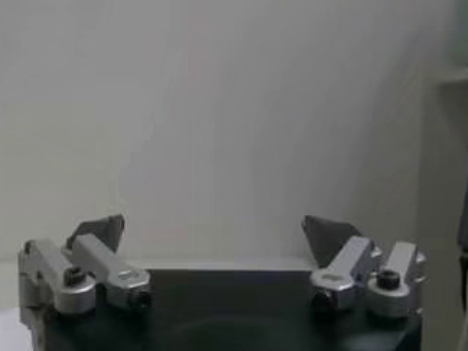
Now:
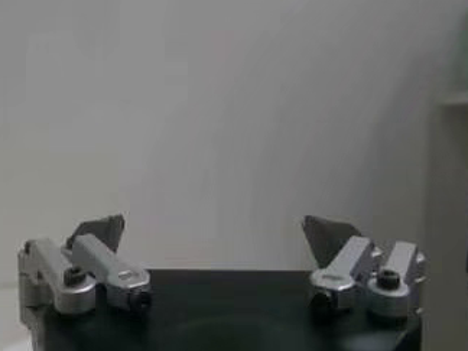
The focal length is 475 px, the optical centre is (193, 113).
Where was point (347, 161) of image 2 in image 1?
[342, 137]
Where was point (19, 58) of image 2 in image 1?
[15, 32]
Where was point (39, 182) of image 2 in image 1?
[36, 156]
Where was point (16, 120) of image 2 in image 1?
[12, 94]
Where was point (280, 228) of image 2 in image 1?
[275, 203]
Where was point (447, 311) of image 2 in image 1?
[438, 285]
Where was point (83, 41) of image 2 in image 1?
[79, 15]
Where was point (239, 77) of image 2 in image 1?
[235, 52]
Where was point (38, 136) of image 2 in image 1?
[34, 110]
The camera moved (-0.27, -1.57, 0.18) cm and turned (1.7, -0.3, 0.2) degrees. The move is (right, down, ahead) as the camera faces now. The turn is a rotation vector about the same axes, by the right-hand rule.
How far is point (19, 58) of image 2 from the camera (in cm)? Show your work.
In image 1: (15, 32)
Lens distortion: small
With the camera's turn undone = (15, 32) rotated by (-1.7, 0.3, -0.2) degrees = (18, 47)
Shift in y = 47 - 58 = -11 px
Pixels from centre = 47 - 113 = -66 px
Depth = (focal length × move down - pixels from centre × move ahead) / shift = (475 × (-1.57) - (-66) × 0.18) / (-11) = (-745.75 - (-11.88)) / (-11) = -733.87 / (-11) = 66.7 cm
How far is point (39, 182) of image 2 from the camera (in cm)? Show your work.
In image 1: (36, 156)
Lens distortion: small
With the camera's turn undone = (36, 156) rotated by (-1.7, 0.3, -0.2) degrees = (38, 171)
Shift in y = 171 - 182 = -11 px
Pixels from centre = 171 - 113 = 58 px
Depth = (focal length × move down - pixels from centre × move ahead) / shift = (475 × (-1.57) - 58 × 0.18) / (-11) = (-745.75 - 10.44) / (-11) = -756.19 / (-11) = 68.7 cm
